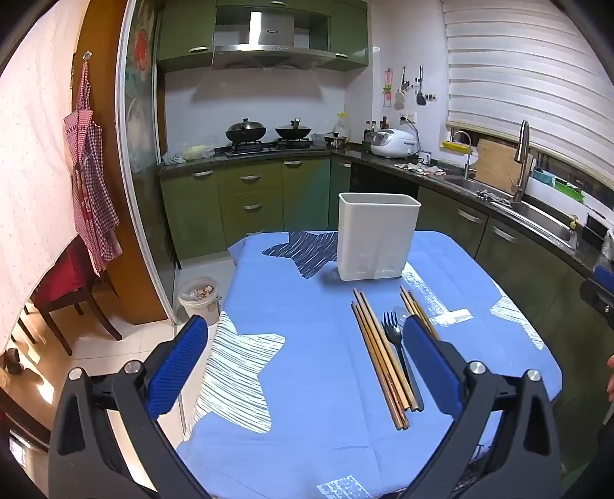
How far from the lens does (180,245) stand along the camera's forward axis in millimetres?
1614

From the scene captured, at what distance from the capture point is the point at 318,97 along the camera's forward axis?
1948mm

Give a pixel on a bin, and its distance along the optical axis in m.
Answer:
(200,298), 1.233 m

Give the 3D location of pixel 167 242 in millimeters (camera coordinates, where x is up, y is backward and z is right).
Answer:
(67, -1473, -967)

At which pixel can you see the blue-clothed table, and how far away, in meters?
[307, 384], 0.264 meters

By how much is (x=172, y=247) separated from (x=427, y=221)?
1725mm

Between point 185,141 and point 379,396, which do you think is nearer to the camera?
point 379,396

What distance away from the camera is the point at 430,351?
0.076 meters

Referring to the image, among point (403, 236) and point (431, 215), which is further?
point (431, 215)

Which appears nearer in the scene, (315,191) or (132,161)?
(132,161)

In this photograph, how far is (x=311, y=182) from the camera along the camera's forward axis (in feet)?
5.833

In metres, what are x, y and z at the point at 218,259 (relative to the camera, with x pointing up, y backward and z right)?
(-0.056, -1.807, -0.685)

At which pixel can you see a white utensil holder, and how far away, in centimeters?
[376,235], 40.1 centimeters

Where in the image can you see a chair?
[69, 296]

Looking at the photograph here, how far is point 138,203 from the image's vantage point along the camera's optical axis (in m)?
0.949

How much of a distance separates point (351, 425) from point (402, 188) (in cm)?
116.4

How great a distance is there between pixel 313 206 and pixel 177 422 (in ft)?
5.677

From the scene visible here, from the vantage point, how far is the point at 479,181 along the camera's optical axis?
1.075 m

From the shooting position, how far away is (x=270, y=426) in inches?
8.33

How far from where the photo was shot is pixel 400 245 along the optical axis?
1.363 ft

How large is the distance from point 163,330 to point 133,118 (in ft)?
3.960

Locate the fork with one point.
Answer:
(399,346)
